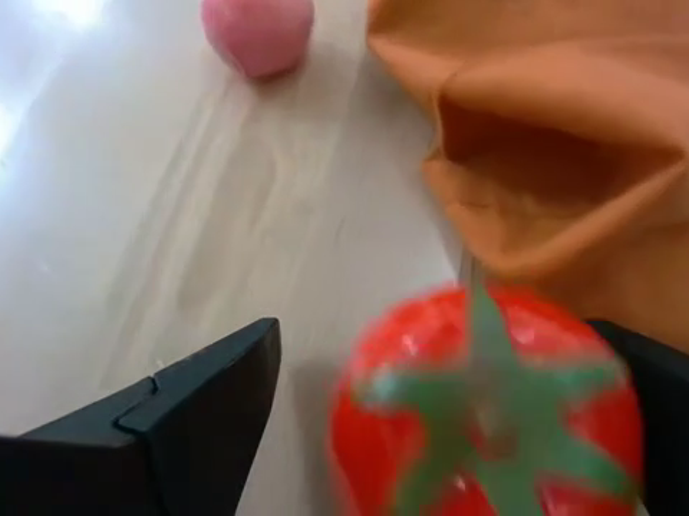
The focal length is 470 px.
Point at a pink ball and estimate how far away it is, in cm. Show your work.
Position in the image: (257, 29)
Edges: (208, 39), (307, 39)
Size in the image = 307 - 208 = 99 px
Real size: about 2.9 cm
Distance from the camera = focal length * real size / size in the image = 470 * 2.9 / 99 = 13.8 cm
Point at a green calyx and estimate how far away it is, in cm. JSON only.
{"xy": [500, 396], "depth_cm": 7.5}
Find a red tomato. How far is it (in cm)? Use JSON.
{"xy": [416, 341], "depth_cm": 8.0}
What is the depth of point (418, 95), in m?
0.127
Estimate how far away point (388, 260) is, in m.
0.127
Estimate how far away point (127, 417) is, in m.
0.061
